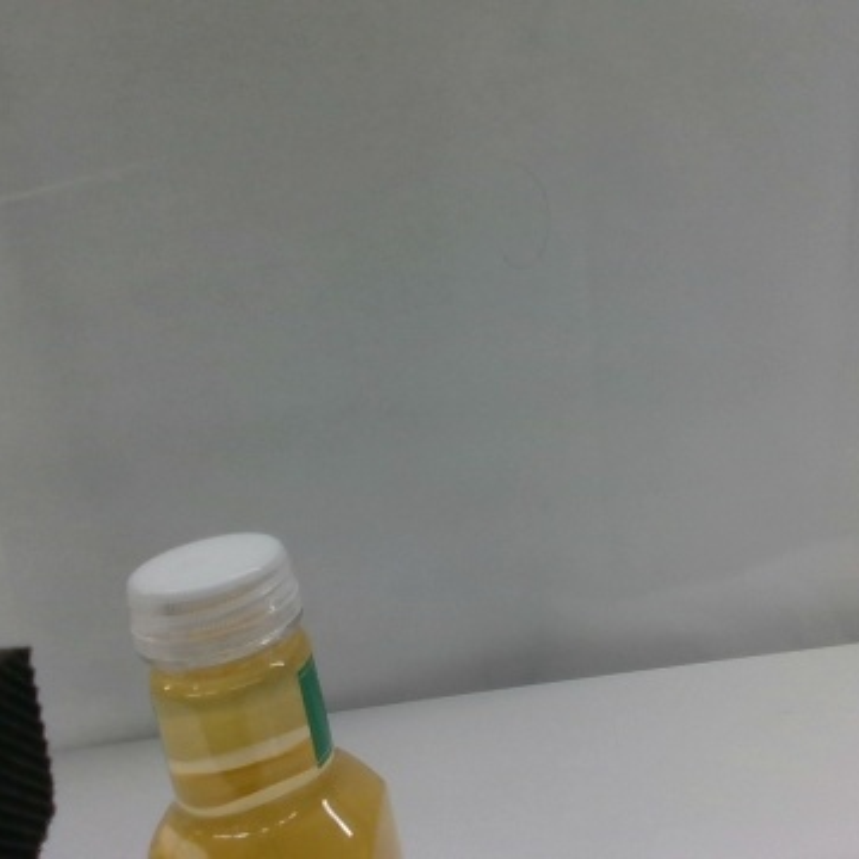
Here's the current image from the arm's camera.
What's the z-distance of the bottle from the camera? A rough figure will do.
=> 0.25 m.
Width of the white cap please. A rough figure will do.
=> 0.04 m.
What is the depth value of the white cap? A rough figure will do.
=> 0.24 m.
